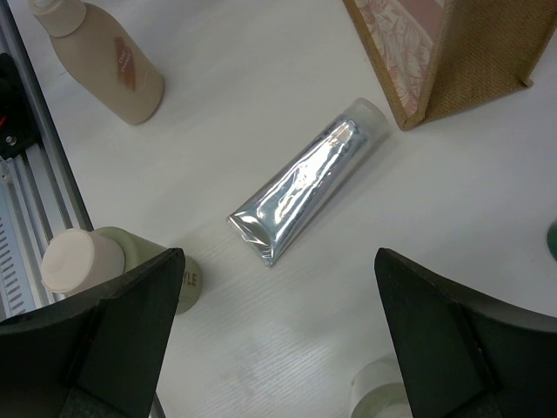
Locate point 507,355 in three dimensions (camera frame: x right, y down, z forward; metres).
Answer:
(0.043, 0.027, 0.063)

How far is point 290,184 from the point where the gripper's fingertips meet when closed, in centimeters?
22.2

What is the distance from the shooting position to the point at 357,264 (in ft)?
1.15

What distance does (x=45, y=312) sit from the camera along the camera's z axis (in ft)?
0.27

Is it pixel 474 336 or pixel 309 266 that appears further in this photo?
pixel 309 266

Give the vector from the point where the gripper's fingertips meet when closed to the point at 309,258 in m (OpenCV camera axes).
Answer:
(0.031, 0.029, 0.214)

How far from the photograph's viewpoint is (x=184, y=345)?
36.3cm

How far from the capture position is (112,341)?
0.09 metres

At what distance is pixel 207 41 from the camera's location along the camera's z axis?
483 millimetres

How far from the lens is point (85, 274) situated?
0.23 meters

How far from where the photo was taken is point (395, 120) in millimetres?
388

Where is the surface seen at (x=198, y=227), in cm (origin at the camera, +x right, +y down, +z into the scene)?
(-9.8, 1.8, 40.0)

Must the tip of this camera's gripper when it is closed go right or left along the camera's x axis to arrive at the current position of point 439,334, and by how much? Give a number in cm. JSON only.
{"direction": "right", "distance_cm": 4.4}

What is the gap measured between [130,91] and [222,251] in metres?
0.23

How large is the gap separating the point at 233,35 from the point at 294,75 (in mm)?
119

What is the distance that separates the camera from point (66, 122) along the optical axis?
494mm

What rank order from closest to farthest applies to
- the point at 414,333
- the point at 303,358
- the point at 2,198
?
the point at 414,333
the point at 303,358
the point at 2,198

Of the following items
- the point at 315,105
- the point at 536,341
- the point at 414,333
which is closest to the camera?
the point at 536,341

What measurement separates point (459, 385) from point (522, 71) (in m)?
0.38

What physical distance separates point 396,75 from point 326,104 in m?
0.08

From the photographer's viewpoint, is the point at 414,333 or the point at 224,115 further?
the point at 224,115

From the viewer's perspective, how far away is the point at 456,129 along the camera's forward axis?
370 millimetres

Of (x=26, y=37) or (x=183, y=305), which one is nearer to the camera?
(x=183, y=305)

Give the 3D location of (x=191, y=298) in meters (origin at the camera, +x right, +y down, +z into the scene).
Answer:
(-0.095, 0.090, 0.359)

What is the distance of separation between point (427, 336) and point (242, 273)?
0.951 ft

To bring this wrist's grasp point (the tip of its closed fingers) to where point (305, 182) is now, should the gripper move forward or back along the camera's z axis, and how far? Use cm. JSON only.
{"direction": "forward", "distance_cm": 21.0}

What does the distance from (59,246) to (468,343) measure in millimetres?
266
